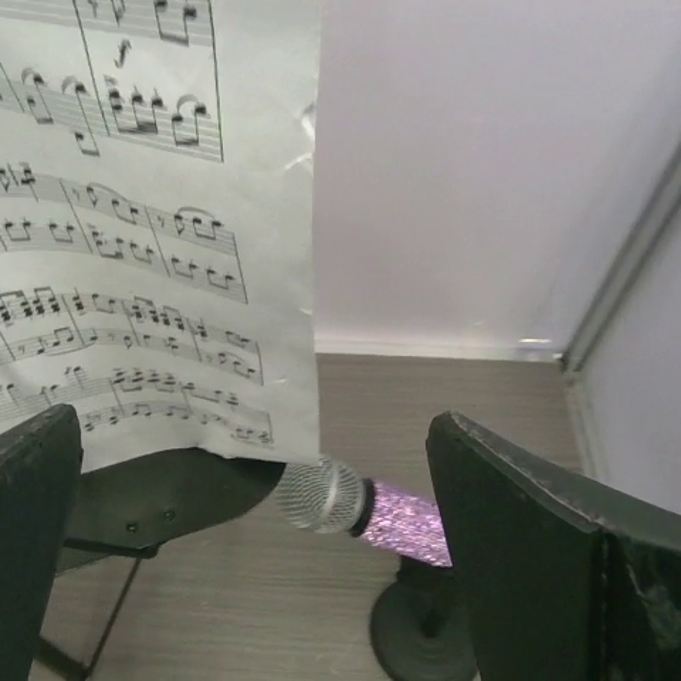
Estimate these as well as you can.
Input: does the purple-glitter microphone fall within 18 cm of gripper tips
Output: No
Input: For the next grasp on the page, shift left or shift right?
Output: From what I can see, left.
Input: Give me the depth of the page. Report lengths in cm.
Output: It's roughly 12.1 cm from the lens.
